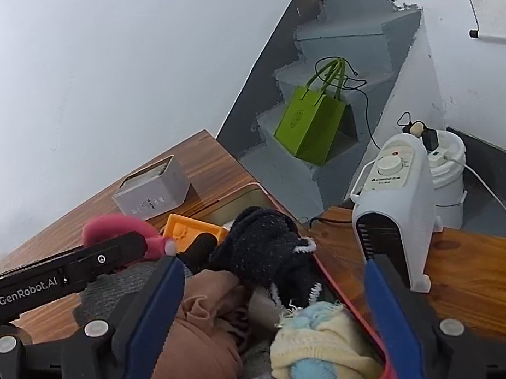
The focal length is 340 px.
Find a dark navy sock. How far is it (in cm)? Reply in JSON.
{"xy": [264, 244], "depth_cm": 19.5}
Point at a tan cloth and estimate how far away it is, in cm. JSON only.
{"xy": [193, 348], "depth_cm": 15.2}
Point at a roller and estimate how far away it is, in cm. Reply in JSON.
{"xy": [111, 226], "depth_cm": 23.8}
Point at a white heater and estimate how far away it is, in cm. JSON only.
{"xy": [395, 217], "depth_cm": 44.4}
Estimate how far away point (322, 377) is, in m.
0.125
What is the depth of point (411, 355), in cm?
7.0
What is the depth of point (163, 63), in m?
1.760
